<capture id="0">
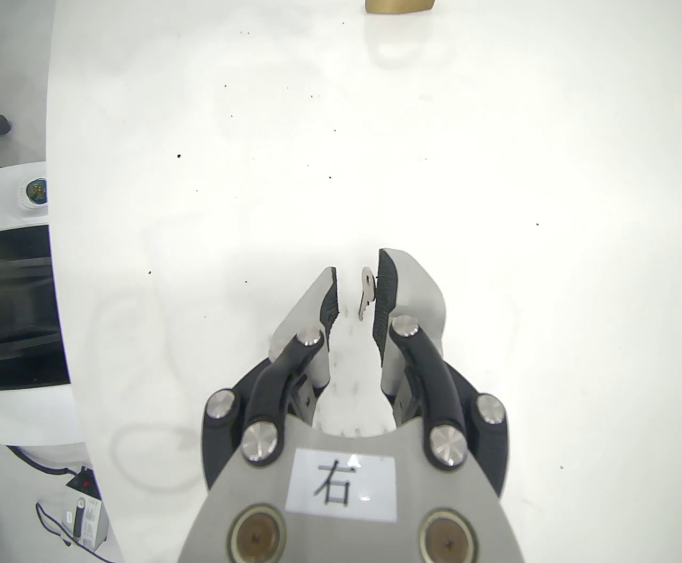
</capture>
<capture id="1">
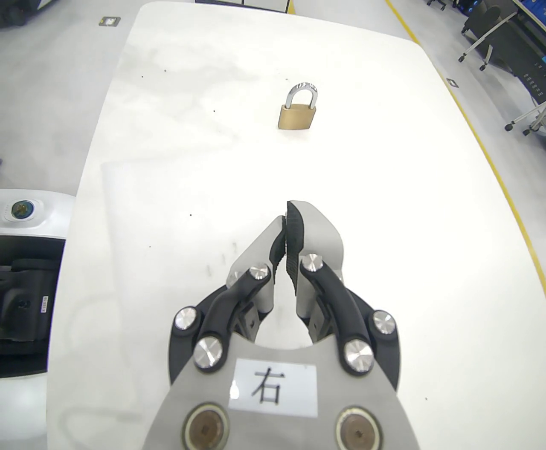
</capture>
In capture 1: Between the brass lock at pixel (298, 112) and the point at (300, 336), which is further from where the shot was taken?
the brass lock at pixel (298, 112)
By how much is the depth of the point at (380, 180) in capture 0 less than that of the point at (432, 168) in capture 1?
13.5 centimetres
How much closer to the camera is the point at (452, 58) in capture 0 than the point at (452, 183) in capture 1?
13.1 centimetres
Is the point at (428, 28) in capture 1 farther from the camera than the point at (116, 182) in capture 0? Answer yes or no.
yes
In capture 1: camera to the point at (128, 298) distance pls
17.4 centimetres
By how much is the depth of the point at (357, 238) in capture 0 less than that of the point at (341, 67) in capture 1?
19.0 centimetres
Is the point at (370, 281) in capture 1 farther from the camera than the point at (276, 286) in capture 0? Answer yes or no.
yes
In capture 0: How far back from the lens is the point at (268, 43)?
15.7 centimetres
